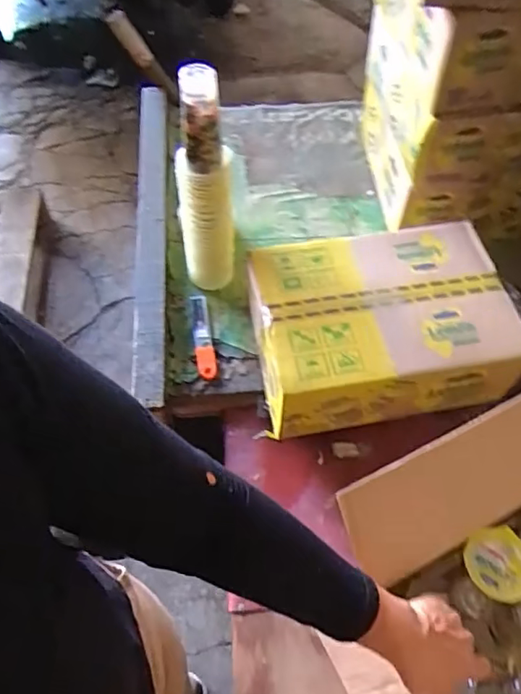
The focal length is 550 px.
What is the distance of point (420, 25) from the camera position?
70.9 centimetres

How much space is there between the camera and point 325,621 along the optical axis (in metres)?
0.462

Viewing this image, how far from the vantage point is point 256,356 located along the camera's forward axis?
837mm

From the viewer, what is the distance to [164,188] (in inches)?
36.50

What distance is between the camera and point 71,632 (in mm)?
398

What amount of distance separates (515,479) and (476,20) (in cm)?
57.4

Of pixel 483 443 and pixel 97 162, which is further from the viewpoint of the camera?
pixel 97 162

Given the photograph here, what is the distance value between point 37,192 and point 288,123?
43.26 inches

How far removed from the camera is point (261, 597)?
0.457 m

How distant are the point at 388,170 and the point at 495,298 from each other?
31.7 centimetres

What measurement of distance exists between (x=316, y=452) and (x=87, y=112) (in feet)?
6.469

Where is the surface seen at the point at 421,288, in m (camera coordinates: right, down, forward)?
(0.220, -0.080, 0.755)

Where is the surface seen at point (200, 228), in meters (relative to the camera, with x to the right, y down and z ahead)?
(-0.087, -0.171, 0.795)

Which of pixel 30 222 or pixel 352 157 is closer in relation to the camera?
pixel 352 157

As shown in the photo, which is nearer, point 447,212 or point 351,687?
point 351,687

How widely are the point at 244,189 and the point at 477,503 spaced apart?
653 mm

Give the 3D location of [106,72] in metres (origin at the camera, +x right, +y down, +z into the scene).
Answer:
(-0.696, -1.237, 2.493)

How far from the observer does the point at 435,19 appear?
2.274ft

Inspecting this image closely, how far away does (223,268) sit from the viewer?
864mm

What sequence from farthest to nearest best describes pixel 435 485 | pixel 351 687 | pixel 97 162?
pixel 97 162 → pixel 435 485 → pixel 351 687

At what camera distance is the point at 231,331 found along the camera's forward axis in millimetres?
877

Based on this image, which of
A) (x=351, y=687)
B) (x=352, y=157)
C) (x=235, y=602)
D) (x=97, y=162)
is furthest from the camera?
(x=97, y=162)

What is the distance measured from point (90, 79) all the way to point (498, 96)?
7.632ft
